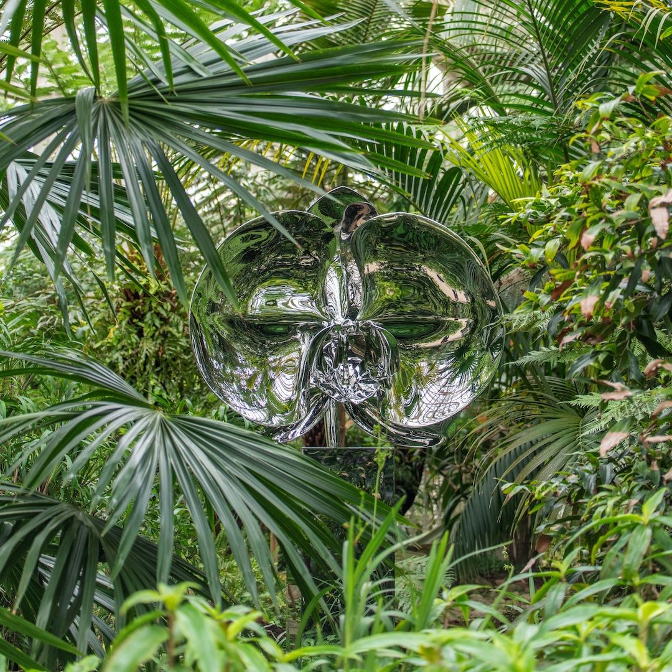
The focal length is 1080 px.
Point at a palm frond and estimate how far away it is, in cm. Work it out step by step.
Pixel: (521, 455)
Opposite edges: (456, 554), (569, 384)
Span in the image = sqrt((569 - 456)^2 + (554 - 384)^2) = 204 px
Physical span: about 83.7 cm
Distance = focal length * physical span / span in the image = 1080 * 83.7 / 204 = 443.1 cm
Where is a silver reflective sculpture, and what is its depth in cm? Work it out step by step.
Pixel: (349, 321)
Opposite edges: (190, 316), (502, 332)
Span in the image = sqrt((502 - 190)^2 + (332 - 316)^2) = 312 px
Physical span: about 100.3 cm
Distance = focal length * physical span / span in the image = 1080 * 100.3 / 312 = 347.2 cm
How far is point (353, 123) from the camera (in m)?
3.114
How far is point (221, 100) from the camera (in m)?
3.141
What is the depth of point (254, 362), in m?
3.476
